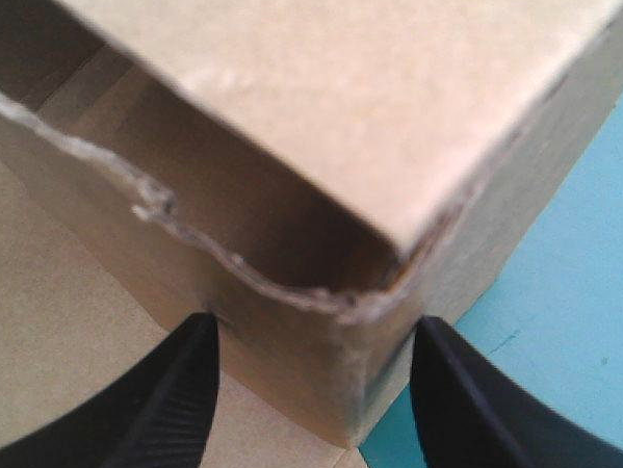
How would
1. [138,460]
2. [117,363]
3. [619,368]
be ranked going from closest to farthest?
[138,460]
[619,368]
[117,363]

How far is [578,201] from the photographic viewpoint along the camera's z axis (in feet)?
0.793

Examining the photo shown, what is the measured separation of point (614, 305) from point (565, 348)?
2.9 cm

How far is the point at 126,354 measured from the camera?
0.857ft

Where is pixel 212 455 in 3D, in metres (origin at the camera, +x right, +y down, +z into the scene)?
(-0.045, 0.100, 0.237)

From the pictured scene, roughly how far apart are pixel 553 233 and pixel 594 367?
0.060 meters

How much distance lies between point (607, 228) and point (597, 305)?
0.036 meters

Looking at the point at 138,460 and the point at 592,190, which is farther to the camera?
the point at 592,190

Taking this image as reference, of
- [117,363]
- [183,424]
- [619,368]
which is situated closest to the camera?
[183,424]

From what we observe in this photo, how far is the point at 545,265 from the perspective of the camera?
0.775 ft

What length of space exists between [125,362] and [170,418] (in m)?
0.190

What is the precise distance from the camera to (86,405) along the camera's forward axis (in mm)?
81

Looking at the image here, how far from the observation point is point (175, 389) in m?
0.089

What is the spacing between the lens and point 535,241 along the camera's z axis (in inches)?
9.44

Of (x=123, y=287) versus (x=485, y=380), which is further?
(x=123, y=287)

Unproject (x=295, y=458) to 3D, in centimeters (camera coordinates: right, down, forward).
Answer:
(-0.7, 9.9, 23.2)

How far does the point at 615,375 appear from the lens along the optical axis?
21.9cm

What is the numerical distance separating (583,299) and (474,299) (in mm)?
49

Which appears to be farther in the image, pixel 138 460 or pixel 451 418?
pixel 451 418

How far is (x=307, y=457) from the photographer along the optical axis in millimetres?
231

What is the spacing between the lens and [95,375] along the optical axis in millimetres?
262

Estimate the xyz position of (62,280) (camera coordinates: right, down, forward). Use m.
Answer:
(-0.134, 0.025, 0.281)

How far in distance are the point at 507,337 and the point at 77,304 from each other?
215 mm
